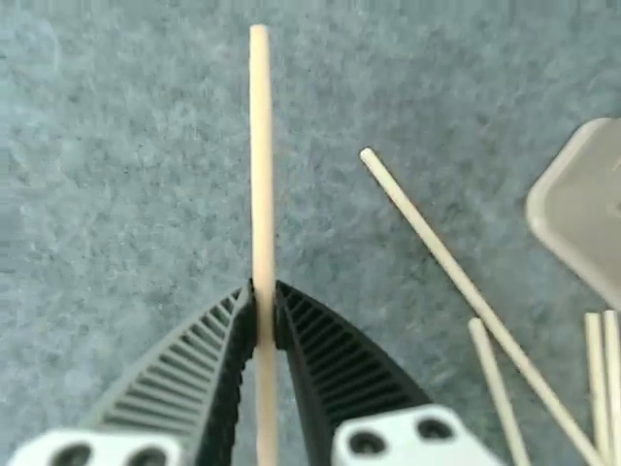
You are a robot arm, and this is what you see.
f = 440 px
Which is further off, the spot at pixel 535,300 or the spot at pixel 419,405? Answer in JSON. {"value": "spot at pixel 535,300"}
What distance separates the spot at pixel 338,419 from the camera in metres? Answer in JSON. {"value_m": 0.080}
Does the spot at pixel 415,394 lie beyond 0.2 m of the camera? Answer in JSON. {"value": false}
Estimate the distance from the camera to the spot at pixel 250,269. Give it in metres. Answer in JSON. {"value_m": 0.184}
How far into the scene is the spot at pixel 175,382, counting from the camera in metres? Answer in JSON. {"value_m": 0.088}
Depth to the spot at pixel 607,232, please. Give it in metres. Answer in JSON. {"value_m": 0.171}
